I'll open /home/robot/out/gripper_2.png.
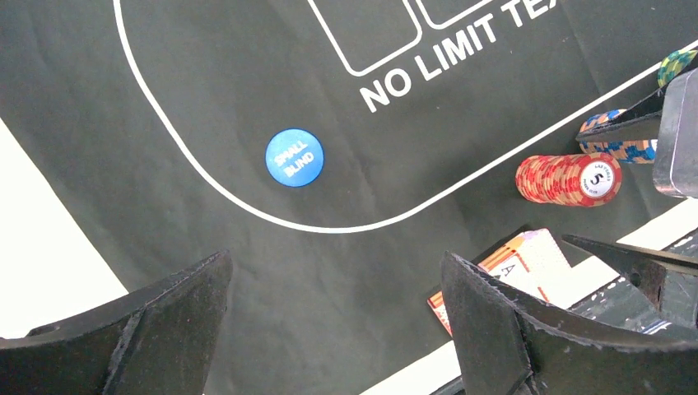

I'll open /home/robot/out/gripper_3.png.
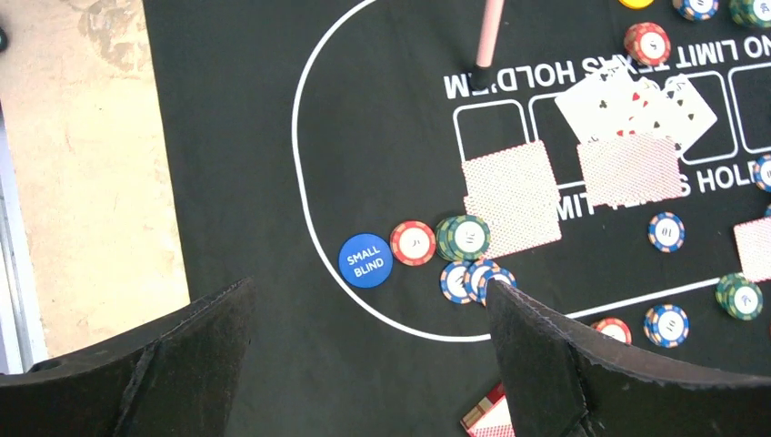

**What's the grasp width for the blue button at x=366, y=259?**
It's about 4.9 cm across.

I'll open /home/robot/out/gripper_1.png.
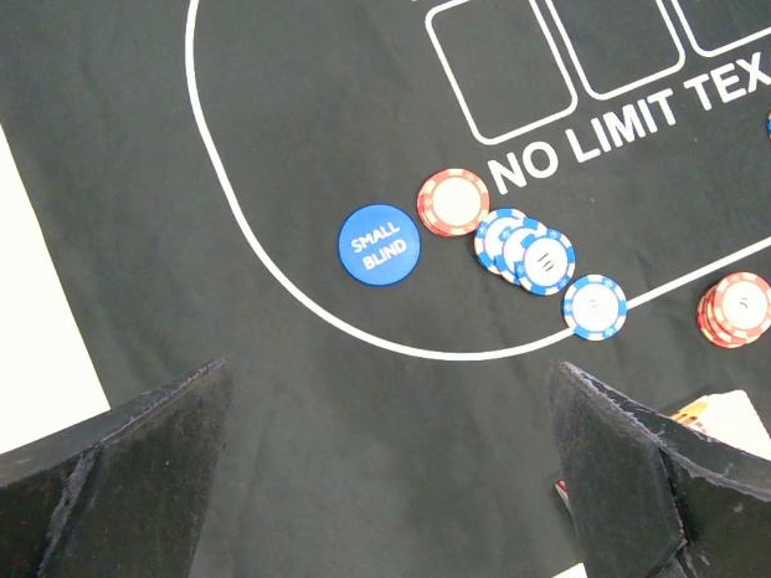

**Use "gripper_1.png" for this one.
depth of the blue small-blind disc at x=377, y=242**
The blue small-blind disc at x=377, y=242 sits about 31.8 cm away.

